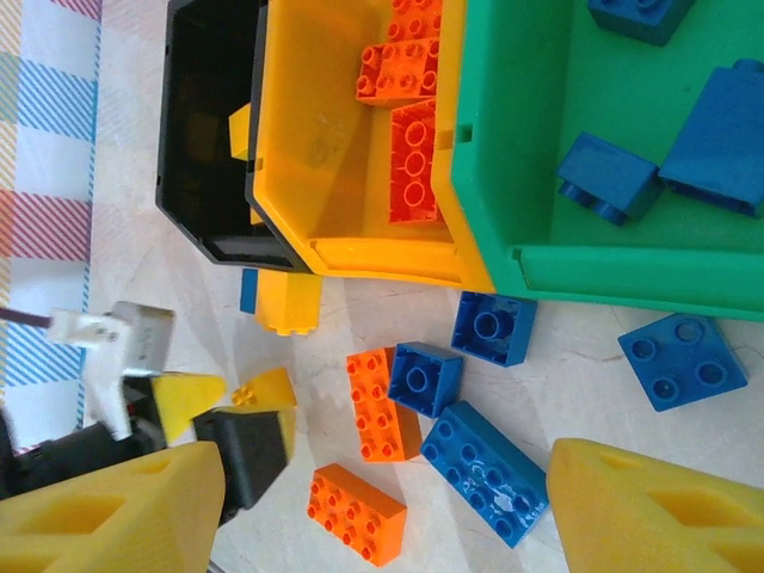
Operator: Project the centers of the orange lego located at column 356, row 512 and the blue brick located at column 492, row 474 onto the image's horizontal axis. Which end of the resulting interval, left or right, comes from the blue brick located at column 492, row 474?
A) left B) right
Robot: B
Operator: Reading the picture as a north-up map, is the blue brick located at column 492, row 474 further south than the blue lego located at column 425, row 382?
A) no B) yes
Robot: B
